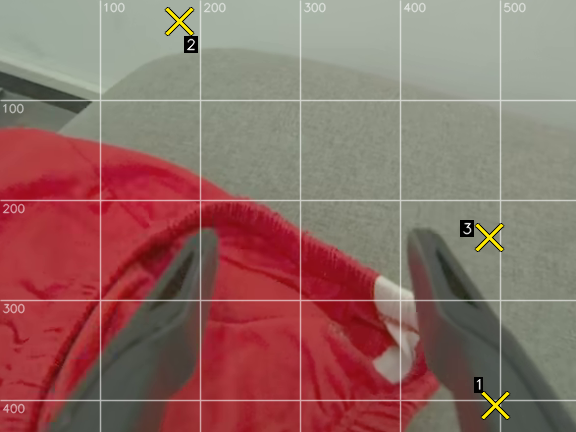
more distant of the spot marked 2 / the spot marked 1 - the spot marked 2
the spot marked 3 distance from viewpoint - 7.6 in
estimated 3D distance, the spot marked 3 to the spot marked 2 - 18.4 in
